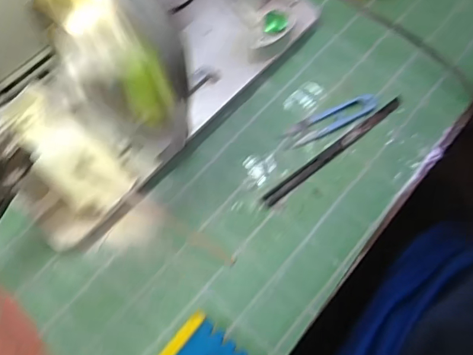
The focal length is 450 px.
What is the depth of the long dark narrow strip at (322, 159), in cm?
44.3
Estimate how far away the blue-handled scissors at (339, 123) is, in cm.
45.1
